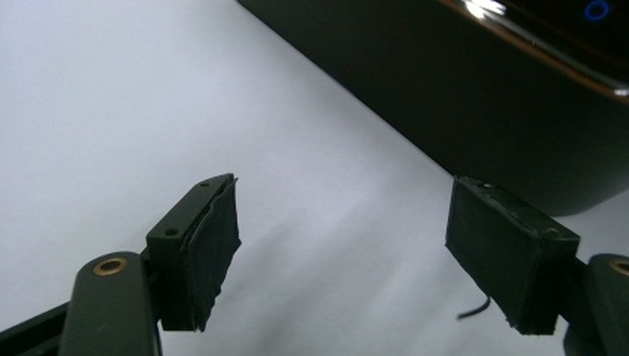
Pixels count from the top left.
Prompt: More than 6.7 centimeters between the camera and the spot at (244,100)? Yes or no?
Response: yes

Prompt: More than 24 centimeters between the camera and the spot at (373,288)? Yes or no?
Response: no

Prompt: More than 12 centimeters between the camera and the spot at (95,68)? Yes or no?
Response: yes

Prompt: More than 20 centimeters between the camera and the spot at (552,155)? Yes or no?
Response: no

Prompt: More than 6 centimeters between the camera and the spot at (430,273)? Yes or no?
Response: yes

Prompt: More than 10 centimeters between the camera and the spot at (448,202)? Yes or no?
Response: yes

